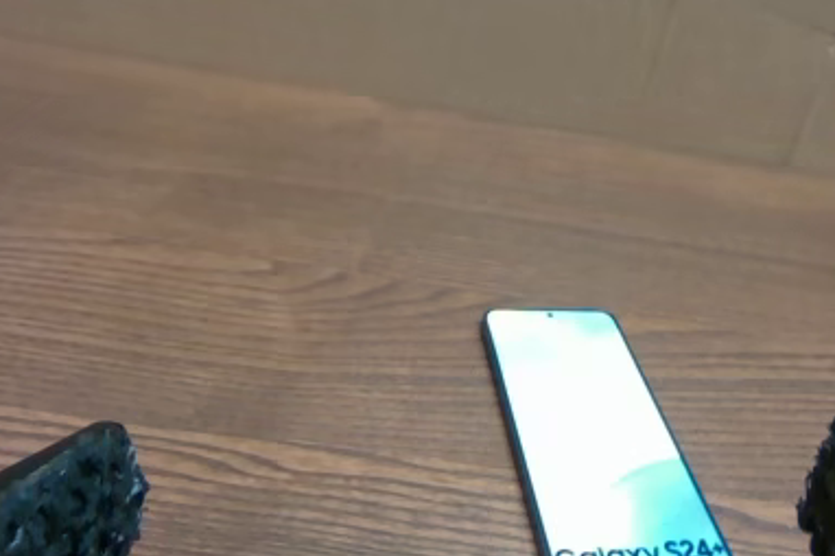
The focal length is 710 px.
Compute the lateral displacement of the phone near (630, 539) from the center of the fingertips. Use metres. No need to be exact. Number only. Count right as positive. +0.06
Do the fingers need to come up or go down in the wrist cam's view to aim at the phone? down
